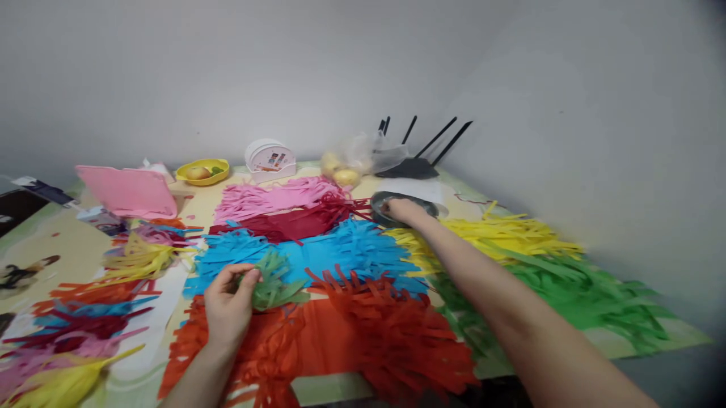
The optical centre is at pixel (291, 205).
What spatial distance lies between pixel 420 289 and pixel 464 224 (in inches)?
10.02

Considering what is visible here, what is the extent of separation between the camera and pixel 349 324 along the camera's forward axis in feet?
1.003

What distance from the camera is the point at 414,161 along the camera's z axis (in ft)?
2.308

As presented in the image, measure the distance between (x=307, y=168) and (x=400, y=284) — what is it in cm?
56.6

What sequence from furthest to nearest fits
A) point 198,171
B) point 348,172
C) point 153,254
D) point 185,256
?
point 198,171 > point 348,172 > point 185,256 > point 153,254

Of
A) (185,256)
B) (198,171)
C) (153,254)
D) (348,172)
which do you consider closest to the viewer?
(153,254)

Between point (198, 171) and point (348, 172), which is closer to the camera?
point (348, 172)

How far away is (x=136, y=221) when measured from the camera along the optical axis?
1.742 ft

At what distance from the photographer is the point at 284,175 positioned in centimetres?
67.7

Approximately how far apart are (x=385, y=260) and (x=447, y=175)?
0.591m

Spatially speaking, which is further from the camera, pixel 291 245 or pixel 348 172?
pixel 348 172

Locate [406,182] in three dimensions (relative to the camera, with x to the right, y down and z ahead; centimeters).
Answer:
(38.8, -10.2, 60.9)

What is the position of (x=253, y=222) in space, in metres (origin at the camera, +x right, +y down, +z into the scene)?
(-0.106, 0.064, 0.502)

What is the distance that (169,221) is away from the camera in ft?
1.639

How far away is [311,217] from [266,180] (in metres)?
0.271

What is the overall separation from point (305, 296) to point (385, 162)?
0.574 metres

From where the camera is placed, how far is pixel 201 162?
0.717 m

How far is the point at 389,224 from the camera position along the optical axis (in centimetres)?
47.5

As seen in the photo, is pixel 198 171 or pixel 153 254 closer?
pixel 153 254

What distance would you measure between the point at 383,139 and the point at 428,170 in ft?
0.930

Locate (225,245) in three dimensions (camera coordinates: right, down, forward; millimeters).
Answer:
(-158, 129, 435)

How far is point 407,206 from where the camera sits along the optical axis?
41.9 cm

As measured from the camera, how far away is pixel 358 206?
0.549 metres
